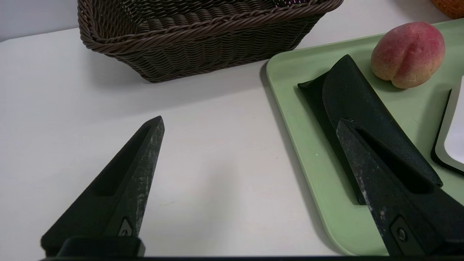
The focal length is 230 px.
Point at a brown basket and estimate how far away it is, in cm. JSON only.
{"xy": [179, 38], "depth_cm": 23.8}
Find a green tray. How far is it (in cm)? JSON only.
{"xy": [414, 104], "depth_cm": 29.4}
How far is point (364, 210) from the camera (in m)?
0.236
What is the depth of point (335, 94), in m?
0.268
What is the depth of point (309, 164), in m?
0.262
